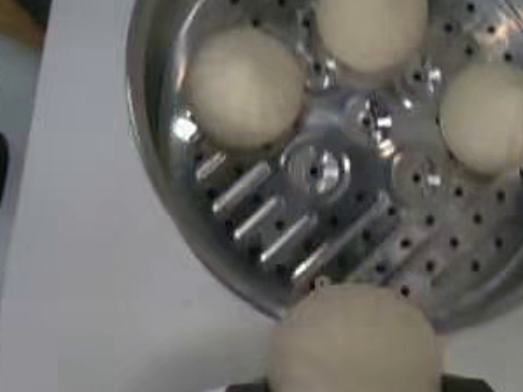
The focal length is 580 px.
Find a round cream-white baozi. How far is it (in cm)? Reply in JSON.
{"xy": [245, 77], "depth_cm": 34.8}
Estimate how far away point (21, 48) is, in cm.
104.1
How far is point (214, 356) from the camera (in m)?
0.52
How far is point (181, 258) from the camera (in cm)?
52.2
